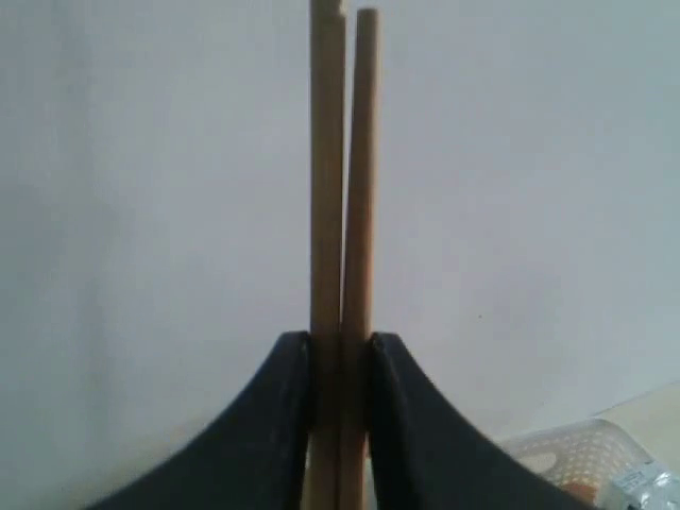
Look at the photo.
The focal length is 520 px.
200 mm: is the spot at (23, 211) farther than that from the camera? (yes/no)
Yes.

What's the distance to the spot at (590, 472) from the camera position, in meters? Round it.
Roughly 0.37 m.

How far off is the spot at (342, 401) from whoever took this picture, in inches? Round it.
Estimated at 4 in.

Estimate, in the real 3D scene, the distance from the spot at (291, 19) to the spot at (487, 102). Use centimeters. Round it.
Roughly 13 cm in a straight line.

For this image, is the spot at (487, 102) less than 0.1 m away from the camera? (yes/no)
No.

